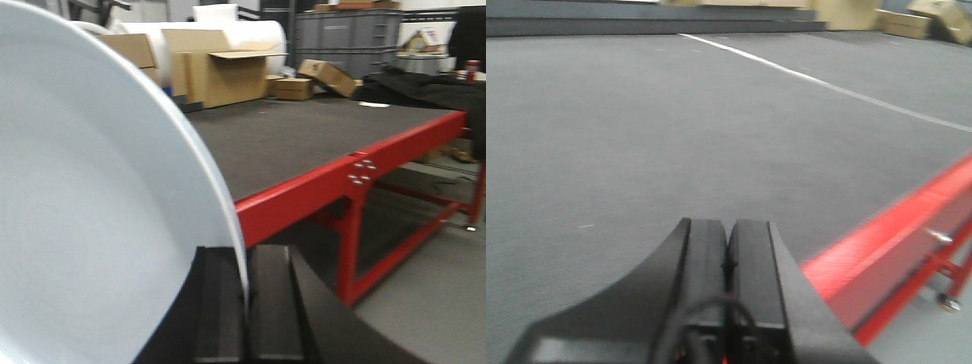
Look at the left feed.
Input: Let me know how far beyond the spot at [57, 29] the red-framed table seen at [305, 198] sits along the viewing direction.
Output: How much farther the red-framed table seen at [305, 198] is than the spot at [57, 29] from the camera: 82.6 centimetres.
Input: Distance of the spot at [115, 276] from the lens?
Output: The spot at [115, 276] lies at roughly 14.9 centimetres from the camera.
Input: The plain white plate seen at [90, 205] is how far from the camera?
Output: The range from the camera to the plain white plate seen at [90, 205] is 14.9 centimetres.
Input: Can you tell how far the spot at [64, 100] is from the camera?
Output: Looking through the camera, the spot at [64, 100] is about 13.8 centimetres away.
Input: Determine whether the spot at [317, 140] is positioned at a distance of less than 40 centimetres from the camera. Answer yes or no.
Output: No
